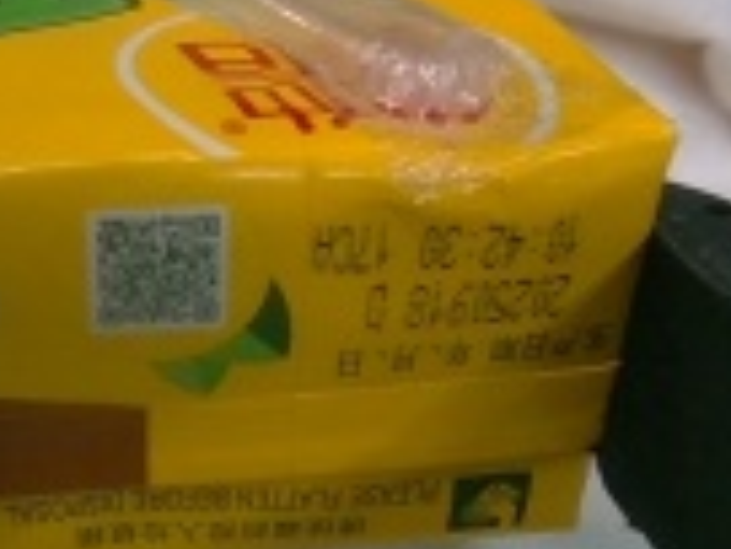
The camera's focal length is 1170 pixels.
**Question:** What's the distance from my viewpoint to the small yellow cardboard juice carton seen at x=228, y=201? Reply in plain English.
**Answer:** Looking through the camera, the small yellow cardboard juice carton seen at x=228, y=201 is about 0.079 metres away.

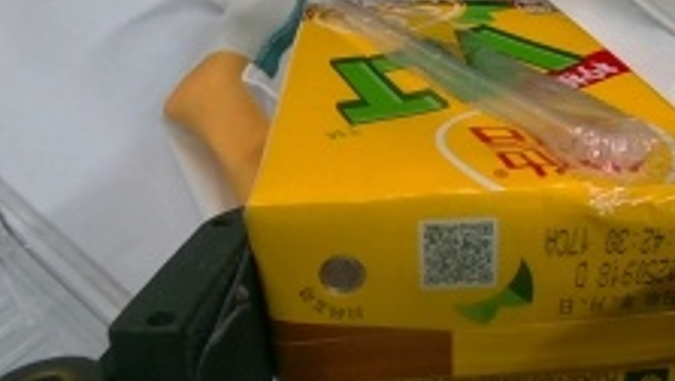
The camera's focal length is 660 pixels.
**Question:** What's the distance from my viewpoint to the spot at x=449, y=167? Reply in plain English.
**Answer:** Looking through the camera, the spot at x=449, y=167 is about 0.083 metres away.

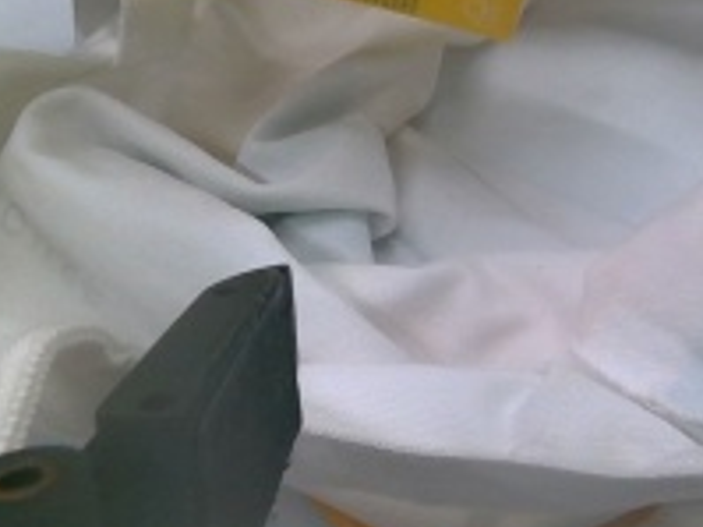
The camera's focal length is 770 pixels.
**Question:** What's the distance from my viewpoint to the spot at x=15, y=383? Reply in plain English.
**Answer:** Looking through the camera, the spot at x=15, y=383 is about 0.097 metres away.

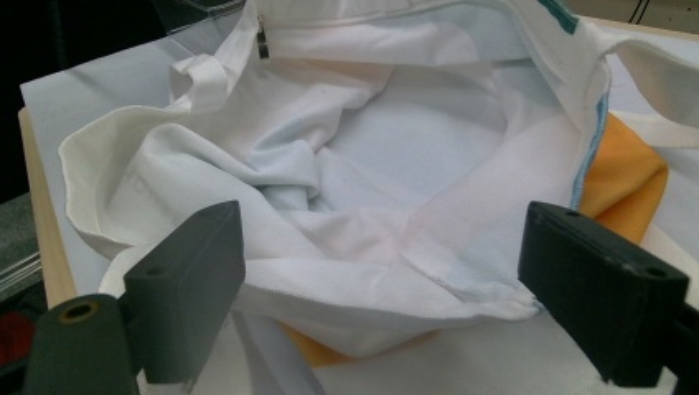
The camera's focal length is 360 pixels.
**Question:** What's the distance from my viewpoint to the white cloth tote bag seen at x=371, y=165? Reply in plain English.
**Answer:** Looking through the camera, the white cloth tote bag seen at x=371, y=165 is about 0.249 metres away.

